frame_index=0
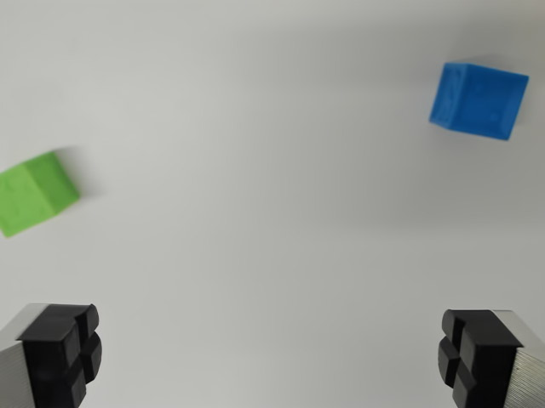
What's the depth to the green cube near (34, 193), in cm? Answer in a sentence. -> In camera coordinates, the green cube near (34, 193) has a depth of 38.6cm.
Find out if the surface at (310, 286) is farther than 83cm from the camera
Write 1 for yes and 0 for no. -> 0
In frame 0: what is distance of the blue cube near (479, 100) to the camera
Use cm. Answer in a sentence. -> Measured from the camera, the blue cube near (479, 100) is 35.6cm away.
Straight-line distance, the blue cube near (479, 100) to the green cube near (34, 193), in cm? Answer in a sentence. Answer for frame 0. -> The vector from the blue cube near (479, 100) to the green cube near (34, 193) has a length of 38.9cm.
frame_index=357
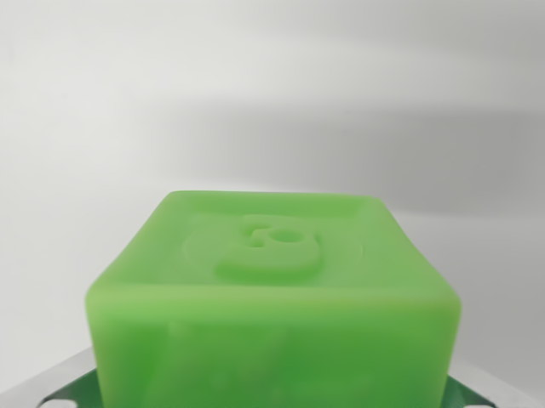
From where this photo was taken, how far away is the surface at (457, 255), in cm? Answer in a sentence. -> The camera sees the surface at (457, 255) at a depth of 26.4cm.
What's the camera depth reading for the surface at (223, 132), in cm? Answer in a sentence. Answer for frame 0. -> Looking through the camera, the surface at (223, 132) is about 41.8cm away.
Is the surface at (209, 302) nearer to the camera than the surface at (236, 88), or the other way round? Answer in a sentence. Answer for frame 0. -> Between the surface at (236, 88) and the surface at (209, 302), the one more in the foreground is the surface at (236, 88).
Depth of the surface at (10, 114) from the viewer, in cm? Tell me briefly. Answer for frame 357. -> Measured from the camera, the surface at (10, 114) is 24.1cm away.
